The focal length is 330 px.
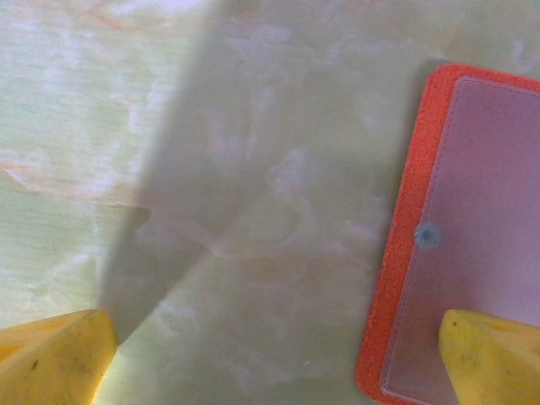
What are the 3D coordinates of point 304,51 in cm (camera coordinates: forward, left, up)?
(10.0, -1.0, 4.6)

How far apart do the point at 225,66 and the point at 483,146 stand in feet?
0.27

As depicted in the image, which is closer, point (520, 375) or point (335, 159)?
point (520, 375)

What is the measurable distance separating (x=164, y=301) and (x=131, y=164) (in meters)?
0.04

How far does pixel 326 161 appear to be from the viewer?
0.327 feet

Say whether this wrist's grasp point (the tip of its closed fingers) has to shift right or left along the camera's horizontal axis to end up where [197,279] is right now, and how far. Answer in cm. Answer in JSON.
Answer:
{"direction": "left", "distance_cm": 2.2}

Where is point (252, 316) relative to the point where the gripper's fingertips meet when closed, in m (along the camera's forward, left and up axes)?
(0.002, 0.006, -0.004)

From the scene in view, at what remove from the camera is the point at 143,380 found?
3.71 inches

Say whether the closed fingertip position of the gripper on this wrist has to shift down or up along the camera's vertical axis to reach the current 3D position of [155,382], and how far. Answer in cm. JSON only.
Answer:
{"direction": "down", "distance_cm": 2.2}

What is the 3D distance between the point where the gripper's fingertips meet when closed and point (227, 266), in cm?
1.8

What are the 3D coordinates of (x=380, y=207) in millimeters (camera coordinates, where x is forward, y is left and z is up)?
(101, -33, -2)

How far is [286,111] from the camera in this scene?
0.10 meters

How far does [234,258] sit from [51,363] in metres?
0.05

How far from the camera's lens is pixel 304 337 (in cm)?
9.8

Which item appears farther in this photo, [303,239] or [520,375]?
[303,239]

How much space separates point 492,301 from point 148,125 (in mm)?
117

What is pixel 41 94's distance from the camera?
0.308 feet

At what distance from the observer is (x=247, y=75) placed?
98 millimetres

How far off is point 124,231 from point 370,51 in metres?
0.09

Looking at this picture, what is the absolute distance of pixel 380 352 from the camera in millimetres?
99

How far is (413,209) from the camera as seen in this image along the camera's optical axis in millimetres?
99

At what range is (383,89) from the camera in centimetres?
10.2

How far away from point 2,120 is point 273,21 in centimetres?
8.3

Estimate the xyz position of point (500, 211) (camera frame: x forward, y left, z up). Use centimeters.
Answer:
(10.1, -7.1, -0.3)
